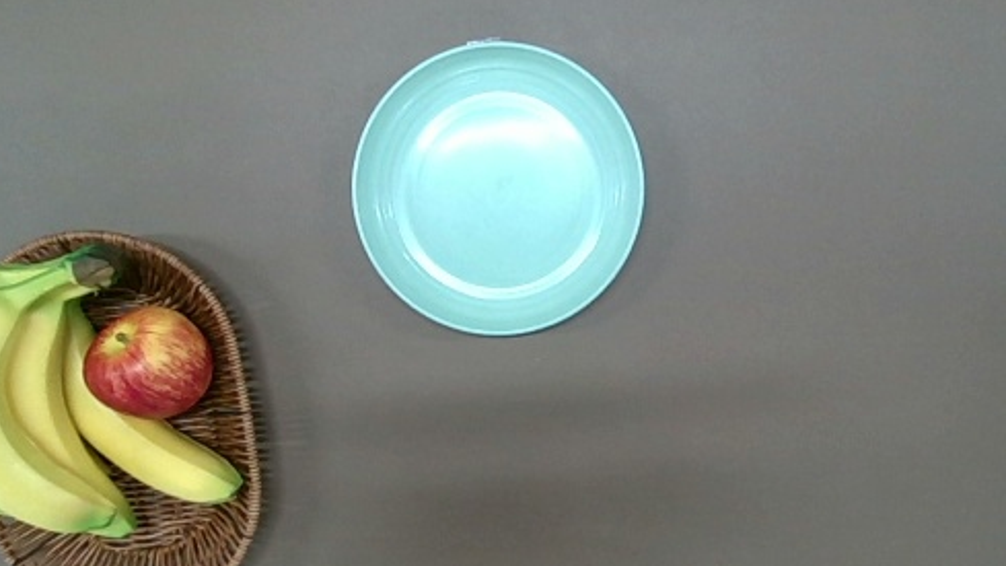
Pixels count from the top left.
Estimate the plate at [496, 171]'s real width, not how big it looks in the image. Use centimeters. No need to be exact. 20 cm.
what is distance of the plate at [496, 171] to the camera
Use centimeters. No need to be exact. 56 cm.
